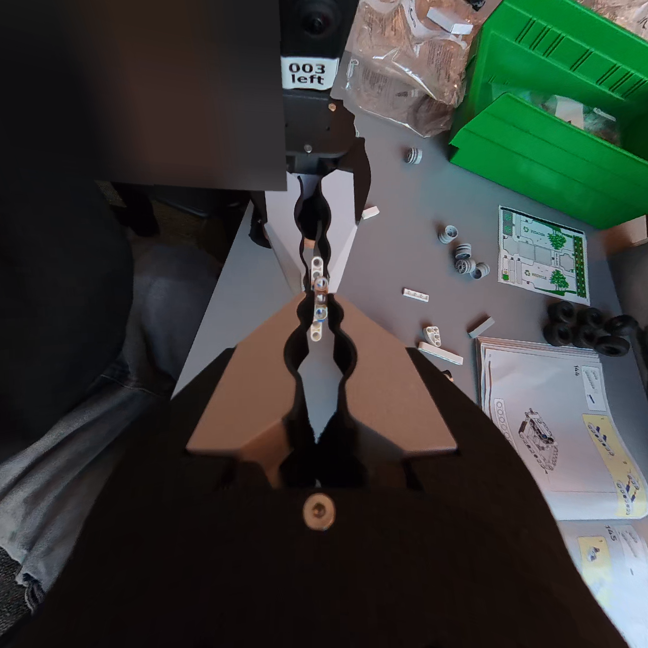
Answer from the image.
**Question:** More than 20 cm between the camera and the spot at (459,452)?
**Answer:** Nope

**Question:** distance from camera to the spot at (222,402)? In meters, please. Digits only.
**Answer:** 0.076

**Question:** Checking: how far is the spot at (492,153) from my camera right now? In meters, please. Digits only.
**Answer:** 0.349

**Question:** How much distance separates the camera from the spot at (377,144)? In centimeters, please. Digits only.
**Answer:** 36.4

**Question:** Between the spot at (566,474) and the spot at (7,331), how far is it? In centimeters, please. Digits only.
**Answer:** 54.9

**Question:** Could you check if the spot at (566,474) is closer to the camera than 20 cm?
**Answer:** Nope

